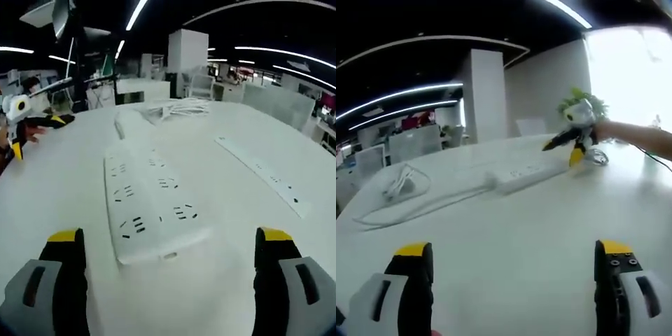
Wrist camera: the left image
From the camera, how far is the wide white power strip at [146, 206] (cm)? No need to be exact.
about 14 centimetres

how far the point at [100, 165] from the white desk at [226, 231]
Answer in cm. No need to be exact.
about 22 centimetres

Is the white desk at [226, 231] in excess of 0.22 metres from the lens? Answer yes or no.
no

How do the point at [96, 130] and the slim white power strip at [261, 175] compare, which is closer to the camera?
the slim white power strip at [261, 175]

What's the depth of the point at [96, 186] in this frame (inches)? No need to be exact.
about 8 inches

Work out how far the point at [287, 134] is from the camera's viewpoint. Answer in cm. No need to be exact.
about 44 centimetres

